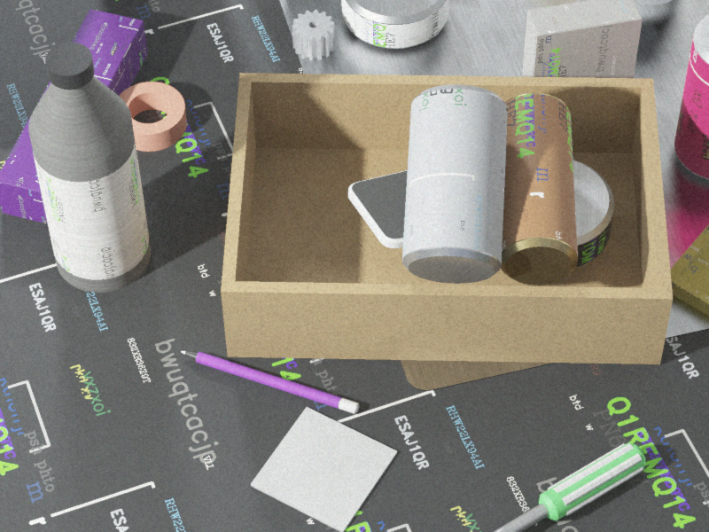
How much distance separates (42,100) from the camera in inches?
51.44

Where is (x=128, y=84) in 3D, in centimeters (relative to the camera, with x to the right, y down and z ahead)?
(-17.5, -14.0, 153.5)

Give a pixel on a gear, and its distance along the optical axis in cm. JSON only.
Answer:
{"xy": [313, 35], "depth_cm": 153.8}

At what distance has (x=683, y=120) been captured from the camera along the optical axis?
57.16 inches

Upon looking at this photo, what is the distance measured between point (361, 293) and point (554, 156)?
0.549 feet

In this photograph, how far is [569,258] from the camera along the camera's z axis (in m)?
1.327

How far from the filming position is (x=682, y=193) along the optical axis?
1467 millimetres

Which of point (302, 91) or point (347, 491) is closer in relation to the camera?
point (347, 491)

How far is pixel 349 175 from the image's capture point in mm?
1477

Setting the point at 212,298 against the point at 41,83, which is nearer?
the point at 212,298

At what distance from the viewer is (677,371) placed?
1370mm

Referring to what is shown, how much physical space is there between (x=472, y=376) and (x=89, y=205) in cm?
28.7

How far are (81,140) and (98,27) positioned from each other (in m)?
0.251

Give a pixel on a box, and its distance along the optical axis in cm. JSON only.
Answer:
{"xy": [582, 40], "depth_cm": 146.6}

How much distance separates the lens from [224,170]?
1.486m

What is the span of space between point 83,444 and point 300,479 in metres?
0.150

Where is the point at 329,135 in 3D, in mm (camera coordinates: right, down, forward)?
(-19, -98, 1481)

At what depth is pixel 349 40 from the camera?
1.567 meters
